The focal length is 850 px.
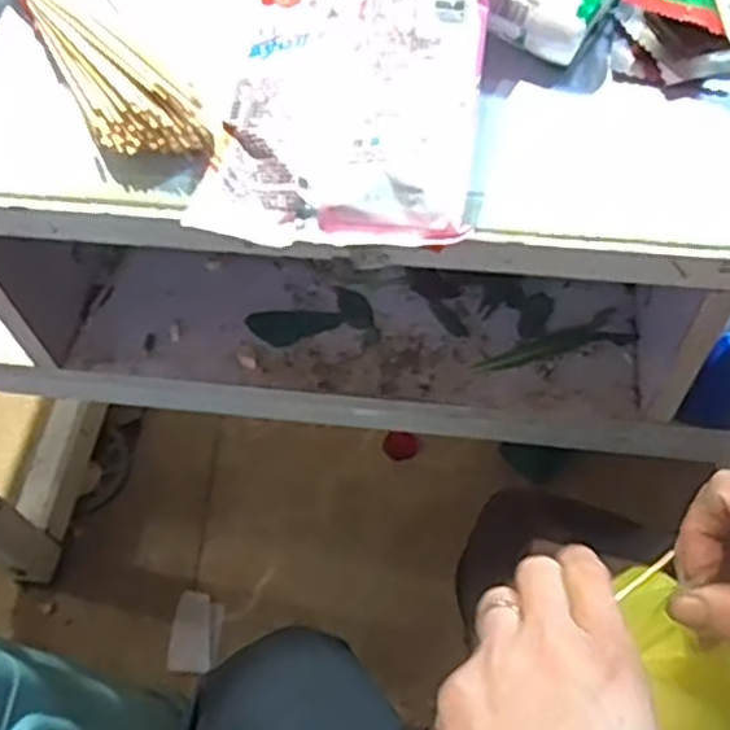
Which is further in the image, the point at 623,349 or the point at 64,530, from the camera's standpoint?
the point at 64,530

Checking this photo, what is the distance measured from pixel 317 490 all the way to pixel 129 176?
725 millimetres

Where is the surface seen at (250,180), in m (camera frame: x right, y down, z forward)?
(-0.052, -0.084, 0.389)

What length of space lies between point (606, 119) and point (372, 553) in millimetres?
763

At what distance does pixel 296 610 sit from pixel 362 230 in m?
0.79

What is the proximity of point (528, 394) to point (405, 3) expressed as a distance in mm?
245

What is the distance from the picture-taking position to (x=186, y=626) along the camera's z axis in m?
1.05

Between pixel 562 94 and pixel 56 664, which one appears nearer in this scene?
pixel 562 94

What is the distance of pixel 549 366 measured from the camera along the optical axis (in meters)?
0.53

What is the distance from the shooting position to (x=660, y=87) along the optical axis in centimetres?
41.7

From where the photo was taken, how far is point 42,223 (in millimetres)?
420

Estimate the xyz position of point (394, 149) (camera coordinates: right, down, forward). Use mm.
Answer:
(13, -95, 372)

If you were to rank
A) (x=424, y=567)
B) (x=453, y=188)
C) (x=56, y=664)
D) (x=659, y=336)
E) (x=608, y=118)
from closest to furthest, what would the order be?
1. (x=453, y=188)
2. (x=608, y=118)
3. (x=659, y=336)
4. (x=56, y=664)
5. (x=424, y=567)

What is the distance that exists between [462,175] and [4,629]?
0.97 meters

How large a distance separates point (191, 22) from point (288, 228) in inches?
4.99

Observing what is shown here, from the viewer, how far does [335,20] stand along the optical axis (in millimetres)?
393

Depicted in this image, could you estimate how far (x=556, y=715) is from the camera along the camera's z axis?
283mm

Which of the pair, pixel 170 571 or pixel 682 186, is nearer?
pixel 682 186

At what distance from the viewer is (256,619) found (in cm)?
107.2

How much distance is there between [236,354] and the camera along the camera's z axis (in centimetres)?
54.9

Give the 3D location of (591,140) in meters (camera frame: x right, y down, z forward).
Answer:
(0.111, -0.109, 0.409)

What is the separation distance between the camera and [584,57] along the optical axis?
0.44m

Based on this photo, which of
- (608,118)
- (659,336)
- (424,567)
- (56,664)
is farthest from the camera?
(424,567)
